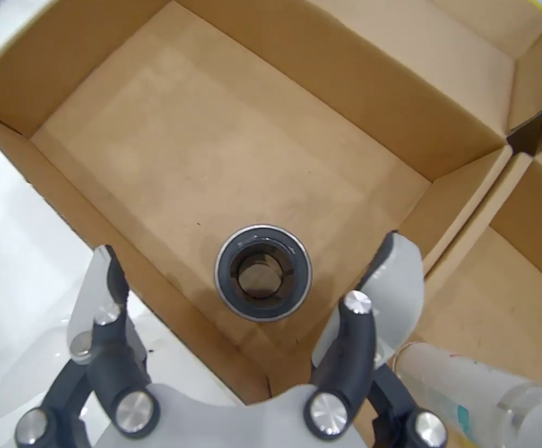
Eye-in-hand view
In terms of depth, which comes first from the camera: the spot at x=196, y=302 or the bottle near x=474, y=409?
The bottle near x=474, y=409
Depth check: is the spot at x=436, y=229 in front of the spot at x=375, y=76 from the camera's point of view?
Yes
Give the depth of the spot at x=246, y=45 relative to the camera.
Around 23.7cm
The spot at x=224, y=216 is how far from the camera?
Around 20.8cm
